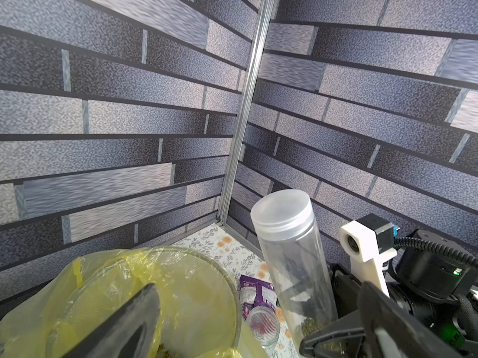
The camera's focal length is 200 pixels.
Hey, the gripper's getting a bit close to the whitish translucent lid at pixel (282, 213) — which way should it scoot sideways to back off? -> left
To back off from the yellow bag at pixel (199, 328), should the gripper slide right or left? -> right
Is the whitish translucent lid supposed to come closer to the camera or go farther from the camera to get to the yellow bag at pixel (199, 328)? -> farther
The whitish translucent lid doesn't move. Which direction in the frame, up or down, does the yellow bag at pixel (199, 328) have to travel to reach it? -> up
